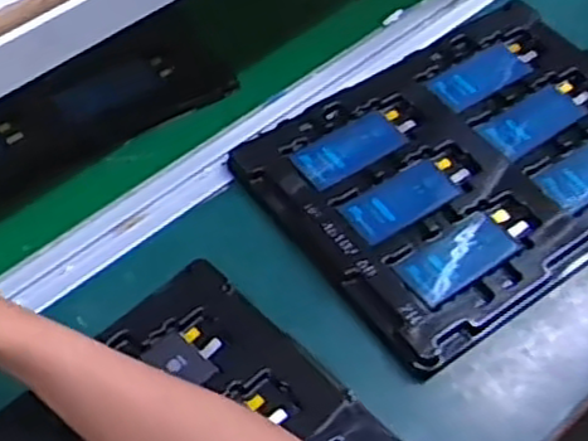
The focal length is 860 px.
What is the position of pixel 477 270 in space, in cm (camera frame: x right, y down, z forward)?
(13.2, 3.6, 64.8)

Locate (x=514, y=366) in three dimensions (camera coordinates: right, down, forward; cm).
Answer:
(15.0, 10.0, 62.1)

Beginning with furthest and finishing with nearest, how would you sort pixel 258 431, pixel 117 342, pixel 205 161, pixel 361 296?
pixel 205 161 → pixel 361 296 → pixel 117 342 → pixel 258 431

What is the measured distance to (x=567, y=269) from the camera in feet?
2.183

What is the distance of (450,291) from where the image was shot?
63.6cm

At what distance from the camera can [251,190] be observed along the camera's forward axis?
687mm

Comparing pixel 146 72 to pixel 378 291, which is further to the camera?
pixel 146 72

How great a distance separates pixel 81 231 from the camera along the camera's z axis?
2.154 ft

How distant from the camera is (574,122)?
28.88 inches

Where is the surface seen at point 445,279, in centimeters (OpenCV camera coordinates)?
(10.8, 4.2, 64.3)

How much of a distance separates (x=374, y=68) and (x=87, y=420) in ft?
1.423

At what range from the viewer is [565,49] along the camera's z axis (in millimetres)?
804

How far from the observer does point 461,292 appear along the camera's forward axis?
2.090 feet

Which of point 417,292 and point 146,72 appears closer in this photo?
point 417,292

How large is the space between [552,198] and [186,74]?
1.101 feet

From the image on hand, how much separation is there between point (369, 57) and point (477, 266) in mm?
231

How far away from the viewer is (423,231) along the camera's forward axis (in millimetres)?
668

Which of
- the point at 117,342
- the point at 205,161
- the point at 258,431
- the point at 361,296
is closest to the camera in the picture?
the point at 258,431

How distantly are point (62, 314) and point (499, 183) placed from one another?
1.145ft

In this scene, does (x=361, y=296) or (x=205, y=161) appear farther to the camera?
(x=205, y=161)

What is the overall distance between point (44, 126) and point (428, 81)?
0.331 metres

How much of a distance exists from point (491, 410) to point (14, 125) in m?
0.432

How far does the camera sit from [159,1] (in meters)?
0.607
